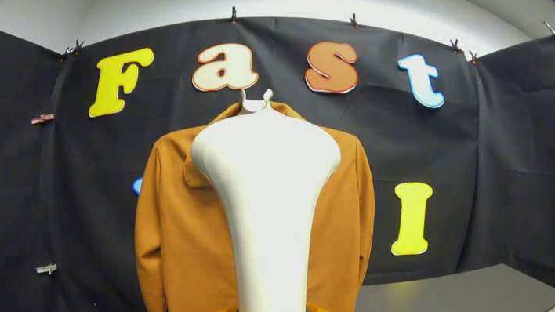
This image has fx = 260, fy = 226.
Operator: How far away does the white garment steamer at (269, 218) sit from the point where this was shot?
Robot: 111 mm
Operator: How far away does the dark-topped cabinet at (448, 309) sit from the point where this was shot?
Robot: 322 mm
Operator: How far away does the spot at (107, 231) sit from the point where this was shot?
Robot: 726 mm
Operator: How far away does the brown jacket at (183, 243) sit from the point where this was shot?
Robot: 383 mm
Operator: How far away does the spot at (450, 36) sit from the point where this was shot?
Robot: 960 mm
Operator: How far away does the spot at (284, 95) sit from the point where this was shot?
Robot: 857 mm
